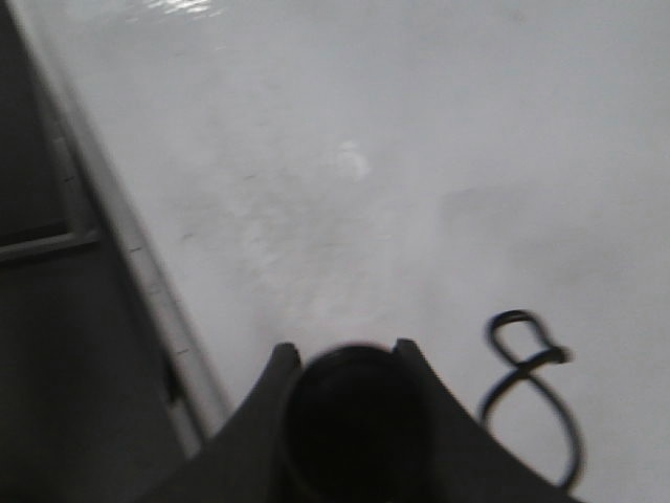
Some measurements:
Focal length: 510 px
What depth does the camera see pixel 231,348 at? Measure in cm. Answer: Approximately 28.0 cm.
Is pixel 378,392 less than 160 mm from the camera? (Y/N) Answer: Y
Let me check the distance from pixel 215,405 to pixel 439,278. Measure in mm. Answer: About 138 mm apart.
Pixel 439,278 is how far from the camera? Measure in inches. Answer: The camera is 9.2 in from pixel 439,278.
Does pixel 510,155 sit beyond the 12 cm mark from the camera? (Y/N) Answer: Y
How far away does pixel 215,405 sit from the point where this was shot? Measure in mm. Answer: Roughly 274 mm.
